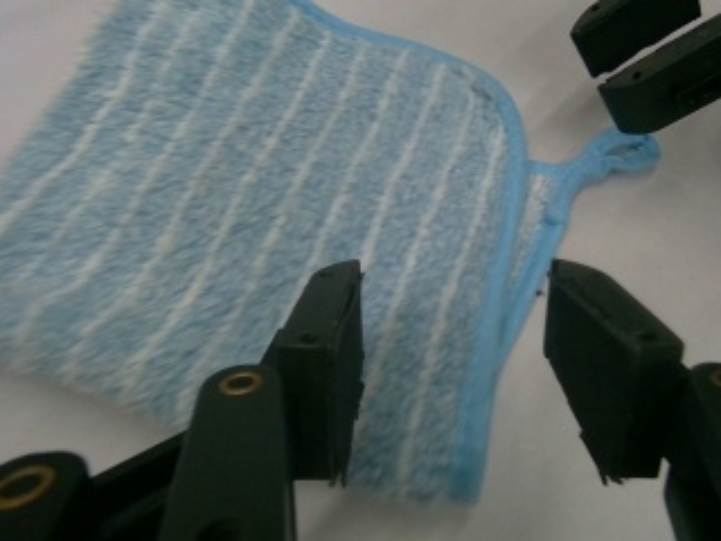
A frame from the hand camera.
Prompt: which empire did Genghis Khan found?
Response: The Mongol Empire

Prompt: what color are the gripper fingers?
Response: Black

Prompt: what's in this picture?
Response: A folded blue and white striped cloth lies on a pale surface, with black gripper fingers in front of it.

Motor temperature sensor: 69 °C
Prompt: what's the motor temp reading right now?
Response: The motor temperature reads 69 °C.

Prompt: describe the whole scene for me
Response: A fuzzy light blue cloth with white stripes lies folded on a plain whitish surface. It has a smooth blue trim and a small hanging loop at one corner. Black gripper parts show along the bottom and at the top right.

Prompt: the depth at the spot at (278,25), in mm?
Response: approximately 214 mm

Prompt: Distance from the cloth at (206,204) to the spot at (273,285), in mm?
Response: approximately 39 mm

